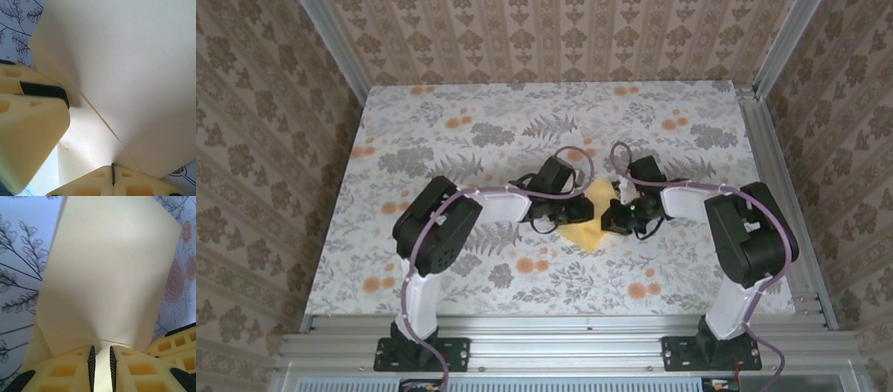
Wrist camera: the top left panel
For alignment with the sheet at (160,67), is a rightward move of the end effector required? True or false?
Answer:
true
